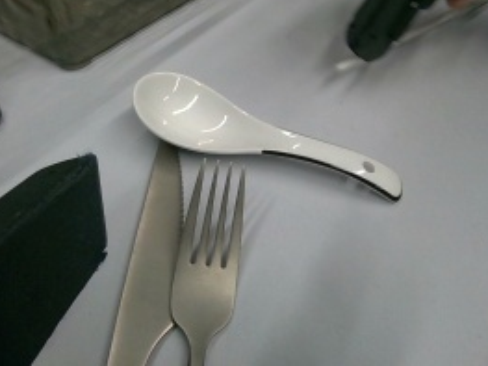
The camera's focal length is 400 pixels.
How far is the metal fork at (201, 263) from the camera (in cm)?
15.5
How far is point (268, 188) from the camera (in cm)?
18.9
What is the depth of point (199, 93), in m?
0.21
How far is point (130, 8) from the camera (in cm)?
24.2
